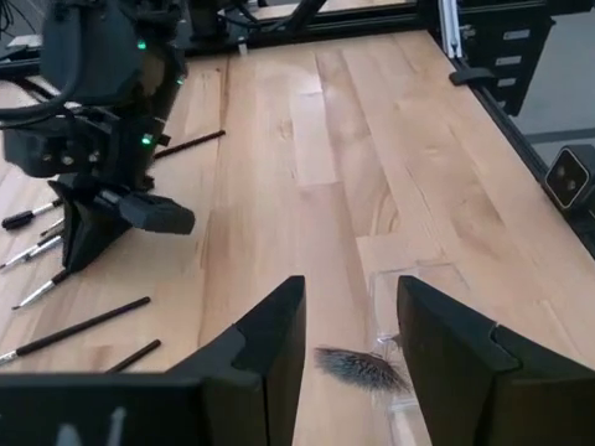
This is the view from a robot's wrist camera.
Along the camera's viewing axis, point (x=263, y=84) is 59.6 centimeters out.
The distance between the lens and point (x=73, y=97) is 28.0 centimeters.
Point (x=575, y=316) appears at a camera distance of 30.0 centimeters.
